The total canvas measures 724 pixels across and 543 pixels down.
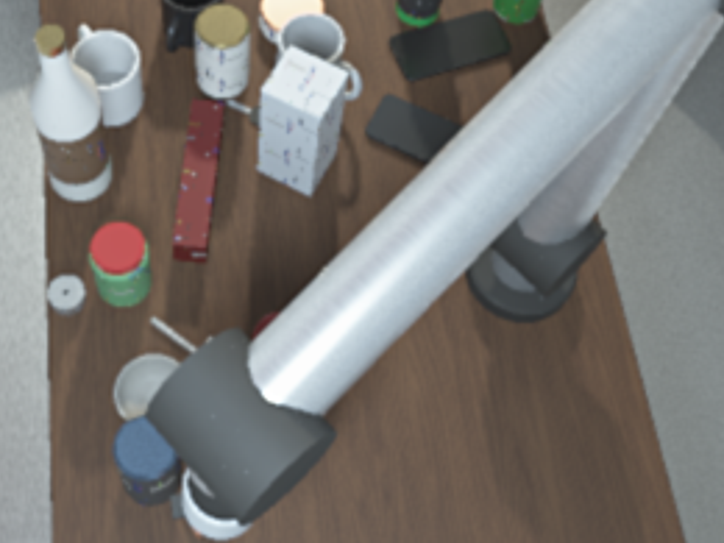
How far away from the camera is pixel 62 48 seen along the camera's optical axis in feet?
3.969

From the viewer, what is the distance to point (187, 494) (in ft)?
3.454

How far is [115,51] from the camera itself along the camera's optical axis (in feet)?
4.894

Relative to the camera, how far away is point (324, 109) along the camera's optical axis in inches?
52.23

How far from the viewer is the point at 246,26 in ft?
4.728

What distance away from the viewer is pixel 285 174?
4.846 feet

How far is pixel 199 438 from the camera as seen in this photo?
0.888 metres

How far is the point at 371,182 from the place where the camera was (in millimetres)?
1512

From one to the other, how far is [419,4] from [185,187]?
0.401m

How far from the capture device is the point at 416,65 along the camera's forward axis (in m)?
1.576

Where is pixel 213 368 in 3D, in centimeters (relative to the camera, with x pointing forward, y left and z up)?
(89.4, 10.9, -7.1)

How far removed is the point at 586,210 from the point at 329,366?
1.522ft

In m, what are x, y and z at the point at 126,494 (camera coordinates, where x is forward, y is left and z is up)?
(1.336, 0.255, -0.240)

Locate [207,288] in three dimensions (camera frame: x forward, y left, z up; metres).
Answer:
(1.437, 0.182, -0.020)
